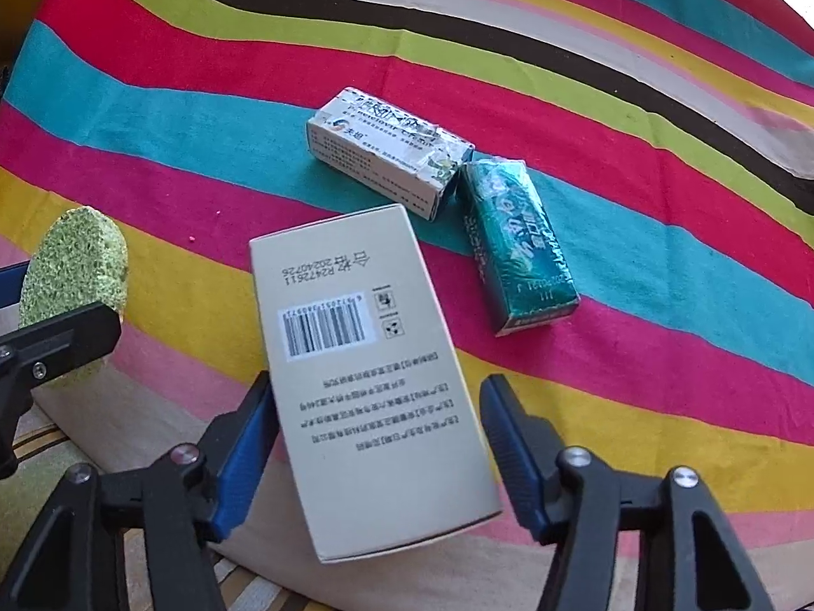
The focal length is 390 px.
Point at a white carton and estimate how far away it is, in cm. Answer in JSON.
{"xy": [389, 458], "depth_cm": 9.0}
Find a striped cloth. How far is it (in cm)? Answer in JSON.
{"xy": [696, 139], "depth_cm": 21.5}
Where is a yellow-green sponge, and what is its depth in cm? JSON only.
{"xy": [78, 266], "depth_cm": 11.8}
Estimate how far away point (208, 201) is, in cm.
18.4
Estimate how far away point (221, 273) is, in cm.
16.7
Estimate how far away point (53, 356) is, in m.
0.082
